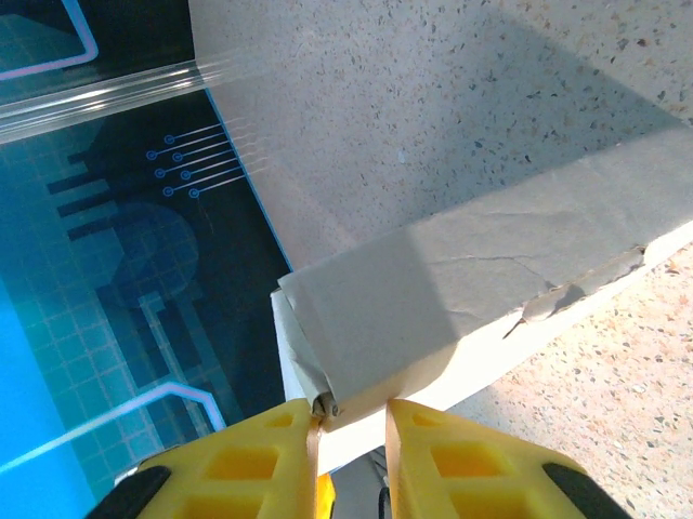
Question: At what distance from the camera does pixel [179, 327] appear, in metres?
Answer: 0.698 metres

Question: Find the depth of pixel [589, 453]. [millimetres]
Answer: 219 millimetres

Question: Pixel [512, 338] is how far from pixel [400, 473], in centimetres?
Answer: 5.1 centimetres

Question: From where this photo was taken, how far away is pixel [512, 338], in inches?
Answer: 4.2 inches

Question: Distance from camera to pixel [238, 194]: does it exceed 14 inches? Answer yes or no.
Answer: yes

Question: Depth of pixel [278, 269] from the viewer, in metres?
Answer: 0.762 metres

